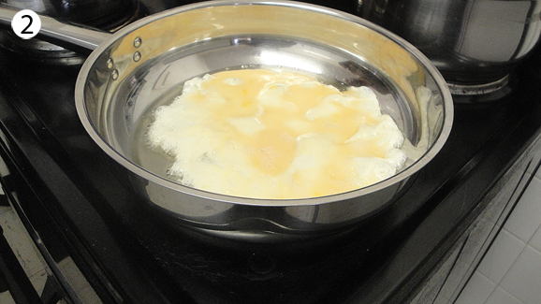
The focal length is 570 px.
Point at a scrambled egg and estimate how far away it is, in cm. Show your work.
Pixel: (276, 137)
Edge pixels: (149, 129), (402, 144)
Apparent size = sqrt((402 - 149)^2 + (144 - 129)^2) = 253 px
Physical size: about 17.0 cm
Depth = focal length * physical size / apparent size = 570 * 17.0 / 253 = 38.3 cm
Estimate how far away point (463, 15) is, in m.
0.393
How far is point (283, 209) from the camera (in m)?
0.284
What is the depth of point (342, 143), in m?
0.379
